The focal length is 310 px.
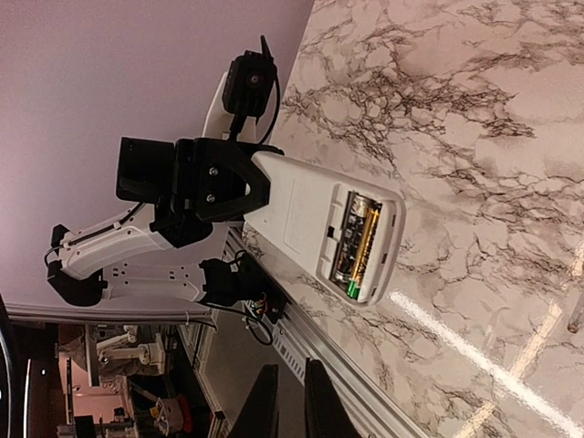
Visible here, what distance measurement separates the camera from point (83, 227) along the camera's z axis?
0.642 m

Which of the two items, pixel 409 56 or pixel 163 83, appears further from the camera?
pixel 163 83

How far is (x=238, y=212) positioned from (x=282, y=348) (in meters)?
0.458

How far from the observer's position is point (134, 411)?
2.632m

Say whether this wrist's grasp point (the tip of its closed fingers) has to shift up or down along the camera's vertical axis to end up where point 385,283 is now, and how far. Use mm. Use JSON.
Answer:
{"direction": "up", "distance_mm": 22}

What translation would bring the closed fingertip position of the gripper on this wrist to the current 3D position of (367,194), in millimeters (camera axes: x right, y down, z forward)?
(32, -60, 33)

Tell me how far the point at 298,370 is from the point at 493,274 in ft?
1.290

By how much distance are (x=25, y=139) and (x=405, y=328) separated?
0.802m

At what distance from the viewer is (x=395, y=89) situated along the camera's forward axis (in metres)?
0.429

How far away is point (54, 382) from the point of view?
2.918 metres

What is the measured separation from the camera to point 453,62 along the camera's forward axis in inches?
13.59

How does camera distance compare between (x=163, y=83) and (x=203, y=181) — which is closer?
(x=203, y=181)

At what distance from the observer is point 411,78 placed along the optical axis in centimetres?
40.5

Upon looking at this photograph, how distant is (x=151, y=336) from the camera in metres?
1.367

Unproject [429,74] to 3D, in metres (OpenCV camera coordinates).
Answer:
(0.203, -0.200, 0.379)

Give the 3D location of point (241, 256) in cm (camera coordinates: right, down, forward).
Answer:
(-10.5, 9.7, 75.5)

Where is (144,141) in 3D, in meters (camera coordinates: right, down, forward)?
(-0.144, -0.077, 0.295)

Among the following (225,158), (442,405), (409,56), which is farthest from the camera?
(409,56)

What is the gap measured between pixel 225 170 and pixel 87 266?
30.4 cm

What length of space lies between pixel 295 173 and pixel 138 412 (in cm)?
354.1

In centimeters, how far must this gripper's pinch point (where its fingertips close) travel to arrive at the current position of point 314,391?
2.1

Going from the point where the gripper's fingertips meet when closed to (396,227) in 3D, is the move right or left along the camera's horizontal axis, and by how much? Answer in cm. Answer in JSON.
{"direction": "right", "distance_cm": 4.3}

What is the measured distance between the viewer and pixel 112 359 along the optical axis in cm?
119.4

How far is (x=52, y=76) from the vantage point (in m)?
0.491

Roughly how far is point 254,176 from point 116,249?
287 mm

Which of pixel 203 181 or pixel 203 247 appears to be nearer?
pixel 203 181

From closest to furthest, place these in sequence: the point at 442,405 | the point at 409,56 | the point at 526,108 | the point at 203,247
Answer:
the point at 526,108, the point at 442,405, the point at 409,56, the point at 203,247
